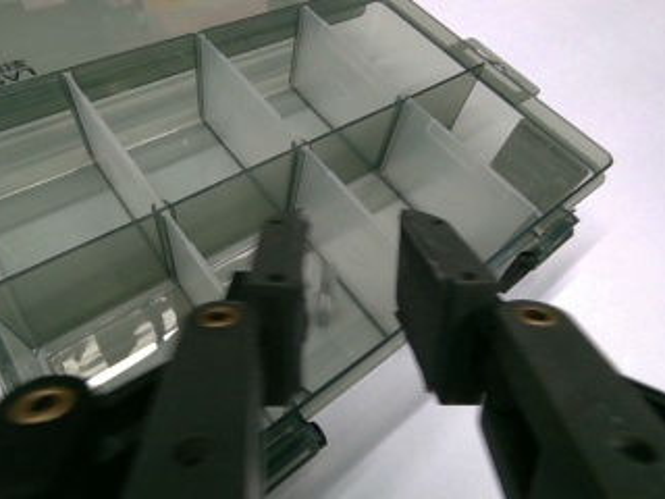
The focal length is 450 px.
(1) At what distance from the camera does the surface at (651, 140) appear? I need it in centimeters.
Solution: 25.1
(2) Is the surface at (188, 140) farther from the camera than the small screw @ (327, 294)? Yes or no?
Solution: Yes
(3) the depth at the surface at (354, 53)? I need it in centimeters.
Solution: 17.3
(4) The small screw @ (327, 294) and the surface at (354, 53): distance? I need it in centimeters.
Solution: 9.3
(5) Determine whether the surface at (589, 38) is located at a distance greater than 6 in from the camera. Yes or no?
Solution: Yes
